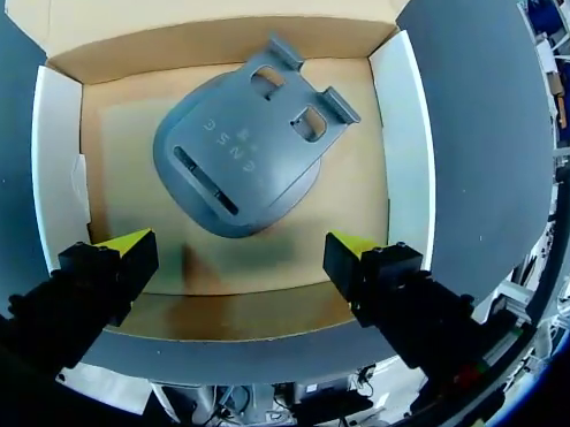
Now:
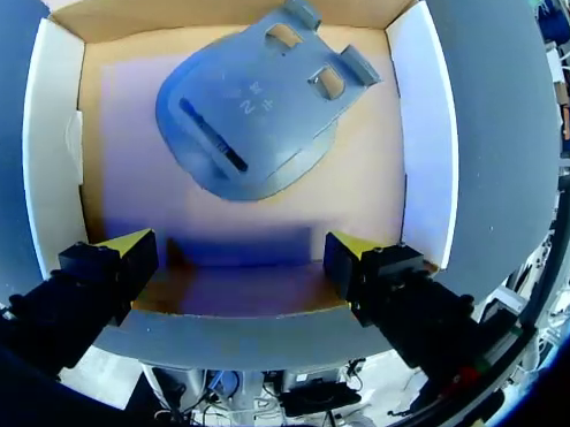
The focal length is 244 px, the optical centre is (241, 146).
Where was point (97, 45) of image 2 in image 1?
[94, 86]
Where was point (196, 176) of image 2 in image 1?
[192, 216]
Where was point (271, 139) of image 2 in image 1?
[259, 180]
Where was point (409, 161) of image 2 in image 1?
[391, 187]
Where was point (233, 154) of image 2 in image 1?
[224, 198]
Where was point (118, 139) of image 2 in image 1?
[119, 180]
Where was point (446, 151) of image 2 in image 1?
[427, 177]
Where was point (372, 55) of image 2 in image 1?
[354, 87]
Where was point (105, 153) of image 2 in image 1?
[108, 192]
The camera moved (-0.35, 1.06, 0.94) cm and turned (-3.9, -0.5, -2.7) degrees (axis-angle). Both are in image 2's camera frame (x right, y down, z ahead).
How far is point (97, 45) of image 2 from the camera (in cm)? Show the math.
Match in image 1: (94, 86)
Lens distortion: too large to triangulate
Depth by eye ≈ 11.7 cm
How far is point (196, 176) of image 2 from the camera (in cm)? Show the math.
Match in image 1: (192, 216)
Lens distortion: small
Corrected for the turn = (192, 216) rotated by (3.9, 0.5, 2.7) degrees = (192, 196)
Parallax in y = 196 - 176 = 20 px
Pixels from centre = 196 - 146 = 50 px
Depth = (focal length × move down - pixels from centre × move ahead) / parallax = (244 × 1.06 - 50 × 0.94) / 20 = (258.64 - 47) / 20 = 211.64 / 20 = 10.6 cm
